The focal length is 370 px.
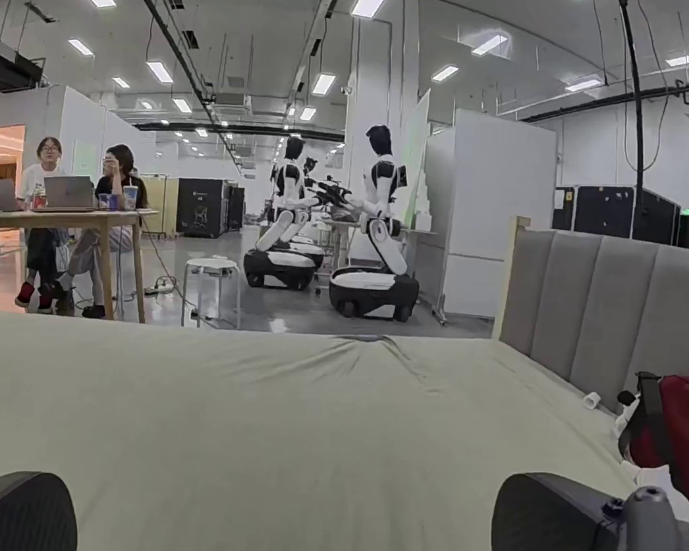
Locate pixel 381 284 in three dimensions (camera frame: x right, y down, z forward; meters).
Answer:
(0.285, 0.064, 2.848)

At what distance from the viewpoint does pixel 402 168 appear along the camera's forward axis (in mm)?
2814

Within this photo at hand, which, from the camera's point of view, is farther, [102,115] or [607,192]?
[102,115]

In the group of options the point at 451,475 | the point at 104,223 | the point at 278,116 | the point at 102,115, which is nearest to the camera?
the point at 451,475

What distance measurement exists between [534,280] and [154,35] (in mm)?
7362

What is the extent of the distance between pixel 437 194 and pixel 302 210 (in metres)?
1.305

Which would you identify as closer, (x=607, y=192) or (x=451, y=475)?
(x=451, y=475)

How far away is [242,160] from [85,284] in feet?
19.152

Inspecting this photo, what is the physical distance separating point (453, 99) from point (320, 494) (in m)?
7.658

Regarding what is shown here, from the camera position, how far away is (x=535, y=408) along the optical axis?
2.128ft

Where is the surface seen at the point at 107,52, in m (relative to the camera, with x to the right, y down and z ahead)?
(-4.422, -4.498, 5.475)

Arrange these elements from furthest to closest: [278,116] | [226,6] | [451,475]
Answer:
1. [278,116]
2. [226,6]
3. [451,475]

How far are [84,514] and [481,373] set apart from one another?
80.1 centimetres

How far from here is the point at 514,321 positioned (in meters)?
1.010

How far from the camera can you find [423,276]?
11.578ft

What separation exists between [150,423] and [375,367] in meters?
0.484

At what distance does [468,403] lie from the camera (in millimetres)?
666

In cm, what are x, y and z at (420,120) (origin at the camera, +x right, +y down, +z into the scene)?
(78.1, -151.7, 348.2)

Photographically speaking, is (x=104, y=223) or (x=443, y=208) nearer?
(x=104, y=223)

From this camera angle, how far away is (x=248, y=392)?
2.020 feet

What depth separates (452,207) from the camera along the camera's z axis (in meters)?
2.985

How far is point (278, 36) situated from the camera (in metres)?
6.456

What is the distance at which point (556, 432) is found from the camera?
0.562 metres
